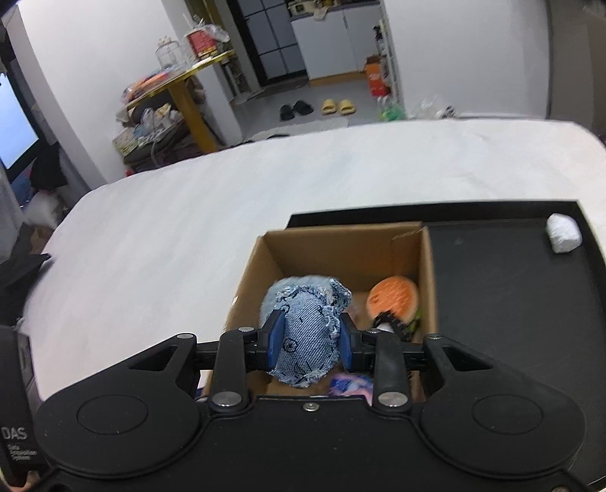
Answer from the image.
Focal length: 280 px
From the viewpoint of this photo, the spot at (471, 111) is 124.7 cm away.
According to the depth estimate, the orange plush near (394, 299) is 24.8 cm from the camera.
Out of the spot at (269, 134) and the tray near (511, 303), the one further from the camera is the spot at (269, 134).
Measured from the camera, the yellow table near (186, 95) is 99.5 cm away.
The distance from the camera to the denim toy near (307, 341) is 12.7 cm.
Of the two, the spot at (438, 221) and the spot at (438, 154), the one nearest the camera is the spot at (438, 221).
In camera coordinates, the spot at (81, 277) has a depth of 53.3 cm.
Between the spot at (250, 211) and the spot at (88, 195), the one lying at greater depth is the spot at (88, 195).
